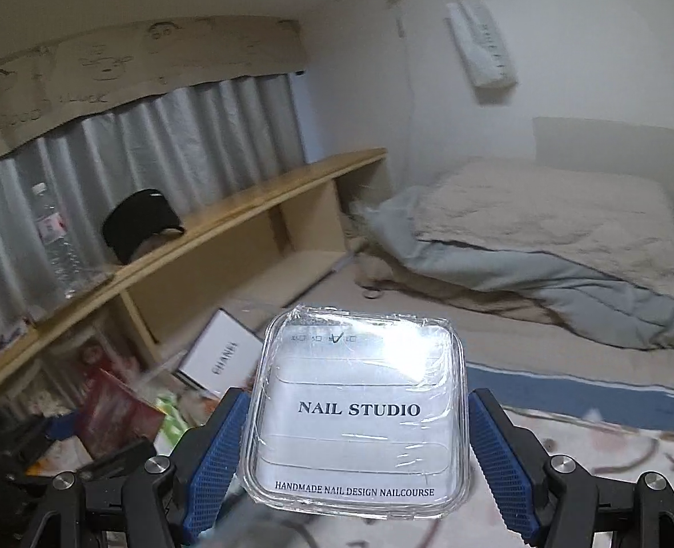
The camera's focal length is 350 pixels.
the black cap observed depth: 636 mm
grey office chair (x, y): Grey office chair not found
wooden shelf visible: YES
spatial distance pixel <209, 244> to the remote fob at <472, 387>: Remote fob not found
